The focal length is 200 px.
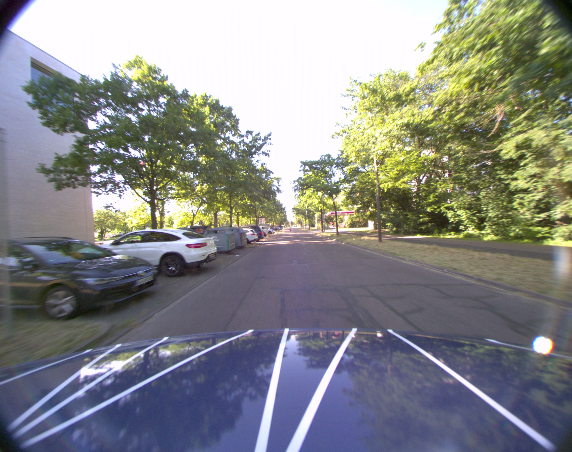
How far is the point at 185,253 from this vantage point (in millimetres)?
6607

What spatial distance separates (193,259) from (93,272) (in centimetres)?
270

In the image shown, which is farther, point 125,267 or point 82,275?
point 125,267

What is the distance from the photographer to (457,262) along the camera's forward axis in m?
6.86

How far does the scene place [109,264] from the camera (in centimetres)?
465

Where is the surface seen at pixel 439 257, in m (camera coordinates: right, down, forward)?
(5.84, 1.12, 7.69)

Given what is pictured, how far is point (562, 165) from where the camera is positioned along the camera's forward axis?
27.6 ft

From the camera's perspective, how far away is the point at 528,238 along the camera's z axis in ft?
34.9

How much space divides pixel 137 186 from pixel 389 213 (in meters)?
28.9

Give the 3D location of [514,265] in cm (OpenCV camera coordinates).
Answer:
(681, 110, 602)

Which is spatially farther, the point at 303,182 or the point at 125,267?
the point at 303,182

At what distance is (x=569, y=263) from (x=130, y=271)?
1170 cm

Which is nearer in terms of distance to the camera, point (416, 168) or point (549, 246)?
point (549, 246)

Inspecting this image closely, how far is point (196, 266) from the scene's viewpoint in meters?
6.63

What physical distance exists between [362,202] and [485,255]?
32.3 m

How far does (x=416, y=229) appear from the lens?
62.3ft

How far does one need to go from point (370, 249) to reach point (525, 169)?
27.8 feet

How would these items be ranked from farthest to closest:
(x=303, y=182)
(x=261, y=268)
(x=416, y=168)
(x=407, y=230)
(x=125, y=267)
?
1. (x=303, y=182)
2. (x=407, y=230)
3. (x=416, y=168)
4. (x=261, y=268)
5. (x=125, y=267)

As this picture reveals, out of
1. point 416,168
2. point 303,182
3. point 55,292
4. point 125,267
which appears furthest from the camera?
point 303,182

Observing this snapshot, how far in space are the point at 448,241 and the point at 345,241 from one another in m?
7.05

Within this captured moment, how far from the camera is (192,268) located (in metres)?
6.61

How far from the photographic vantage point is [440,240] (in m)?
12.9

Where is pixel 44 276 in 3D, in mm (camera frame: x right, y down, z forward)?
(-4360, 865, 3614)
